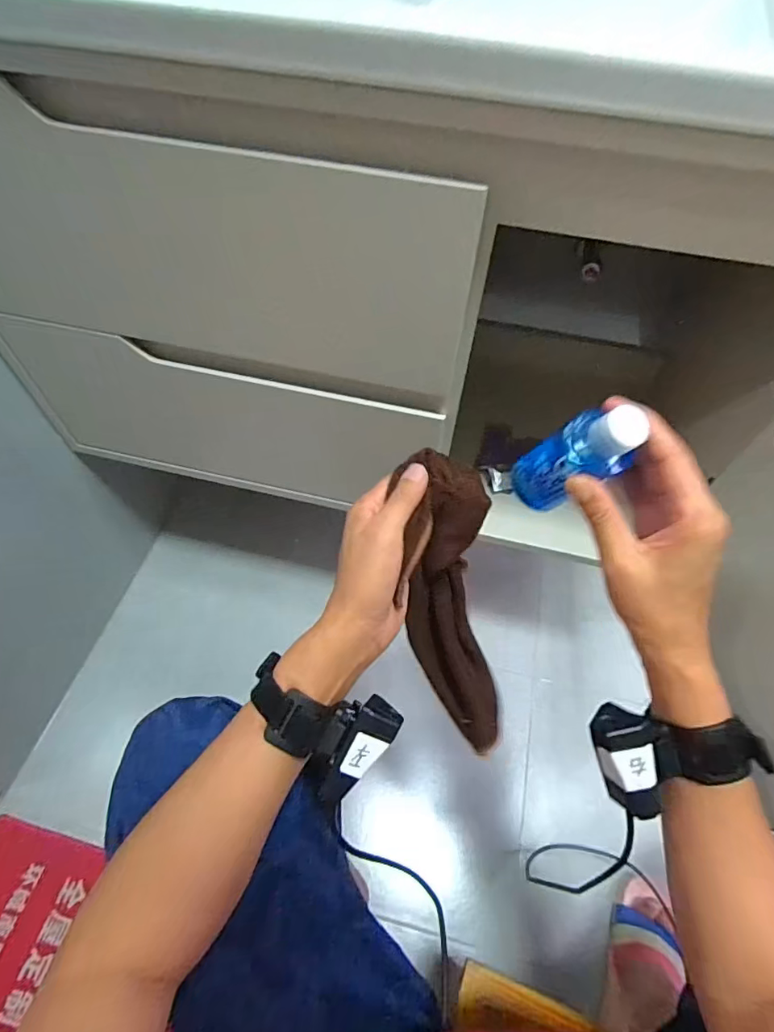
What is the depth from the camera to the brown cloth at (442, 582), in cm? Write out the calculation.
Edges: (463, 465), (475, 752)
Physical size across the line of sight ≈ 22.9 cm
Size in pixels = √((475 − 463)² + (752 − 465)²) = 287 px
Focal length ≈ 500 px
Depth = focal length × physical size ÷ size in pixels = 500 × 22.9 ÷ 287 = 39.9 cm
